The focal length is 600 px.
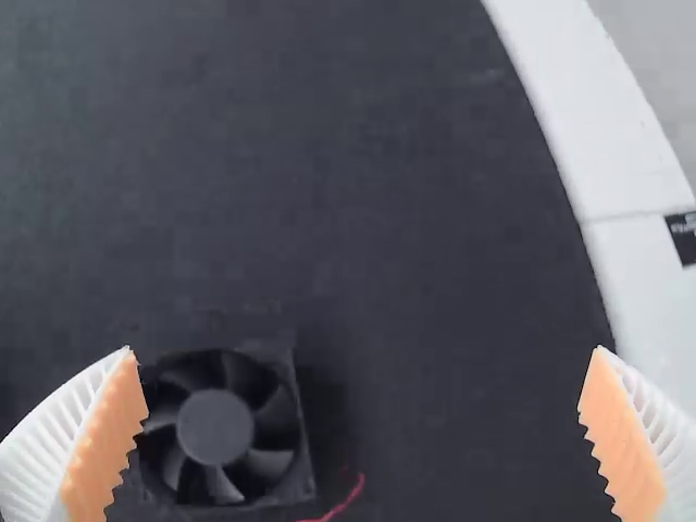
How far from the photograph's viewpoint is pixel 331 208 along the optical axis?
1.210 ft

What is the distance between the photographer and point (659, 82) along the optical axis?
0.44 meters

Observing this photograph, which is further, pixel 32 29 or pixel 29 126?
pixel 32 29

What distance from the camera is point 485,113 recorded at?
1.328 feet

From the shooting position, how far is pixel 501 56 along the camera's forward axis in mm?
431

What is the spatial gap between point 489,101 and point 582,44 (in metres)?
0.13

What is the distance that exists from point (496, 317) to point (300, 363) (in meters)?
0.12

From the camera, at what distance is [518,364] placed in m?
0.33

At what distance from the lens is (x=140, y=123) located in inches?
15.49

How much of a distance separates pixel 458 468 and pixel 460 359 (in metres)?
0.06

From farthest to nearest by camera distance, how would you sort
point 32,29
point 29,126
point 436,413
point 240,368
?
point 32,29 > point 29,126 > point 436,413 > point 240,368

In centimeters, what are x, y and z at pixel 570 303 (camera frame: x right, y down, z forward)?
(13.2, 1.9, 34.9)

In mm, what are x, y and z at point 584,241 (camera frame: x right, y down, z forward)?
(150, -21, 371)

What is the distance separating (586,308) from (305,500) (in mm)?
203

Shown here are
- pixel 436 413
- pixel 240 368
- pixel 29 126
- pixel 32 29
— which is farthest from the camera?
pixel 32 29

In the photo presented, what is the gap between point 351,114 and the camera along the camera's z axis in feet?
1.31

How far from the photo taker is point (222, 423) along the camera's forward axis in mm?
268

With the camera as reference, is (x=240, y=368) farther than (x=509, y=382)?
No

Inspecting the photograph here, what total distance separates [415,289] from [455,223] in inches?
2.04

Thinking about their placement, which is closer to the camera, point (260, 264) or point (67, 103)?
point (260, 264)

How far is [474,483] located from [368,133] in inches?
9.21

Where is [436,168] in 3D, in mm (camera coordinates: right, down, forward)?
(52, -69, 384)

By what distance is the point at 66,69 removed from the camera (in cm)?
41.8
